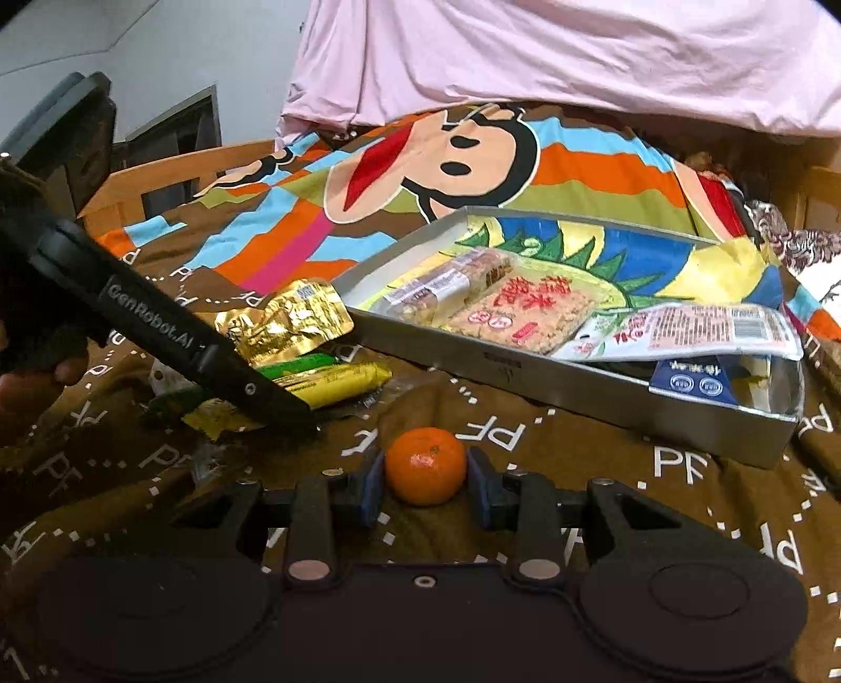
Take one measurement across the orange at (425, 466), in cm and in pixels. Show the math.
True span ≈ 3.1 cm
Edge pixels: (425, 426), (425, 506)
Apparent span = 506 - 426 = 80 px
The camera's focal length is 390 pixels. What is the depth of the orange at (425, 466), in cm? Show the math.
Distance = focal length × true span / apparent span = 390 × 3.1 / 80 = 15.1 cm
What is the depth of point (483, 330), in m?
0.263
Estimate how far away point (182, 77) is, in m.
1.169
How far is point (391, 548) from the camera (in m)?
0.142
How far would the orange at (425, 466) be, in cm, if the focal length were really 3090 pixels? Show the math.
Distance = focal length × true span / apparent span = 3090 × 3.1 / 80 = 119.7 cm
